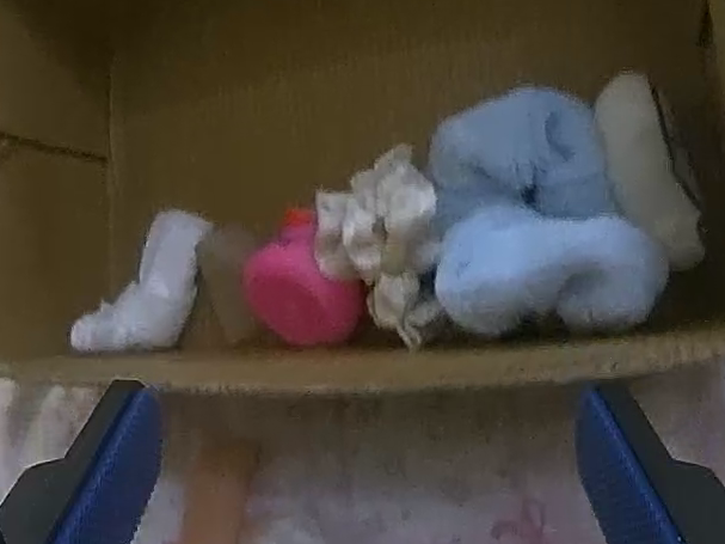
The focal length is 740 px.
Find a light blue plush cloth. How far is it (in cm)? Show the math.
Position in the image: (536, 227)
Edges: (434, 274), (661, 259)
Size in the image = sqrt((661 - 434)^2 + (274 - 259)^2) = 227 px
Physical size ≈ 6.4 cm
Distance from the camera = focal length * physical size / size in the image = 740 * 6.4 / 227 = 20.9 cm
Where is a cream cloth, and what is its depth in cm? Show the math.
Position in the image: (644, 167)
Edges: (611, 80), (680, 269)
Size in the image = sqrt((680 - 611)^2 + (269 - 80)^2) = 201 px
Physical size ≈ 6.1 cm
Distance from the camera = focal length * physical size / size in the image = 740 * 6.1 / 201 = 22.5 cm
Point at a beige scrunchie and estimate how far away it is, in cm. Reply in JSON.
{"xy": [387, 245], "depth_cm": 22.2}
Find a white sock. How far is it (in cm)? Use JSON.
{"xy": [154, 293], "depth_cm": 29.7}
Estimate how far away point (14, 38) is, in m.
0.291
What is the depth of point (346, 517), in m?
0.229
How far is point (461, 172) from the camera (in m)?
0.230
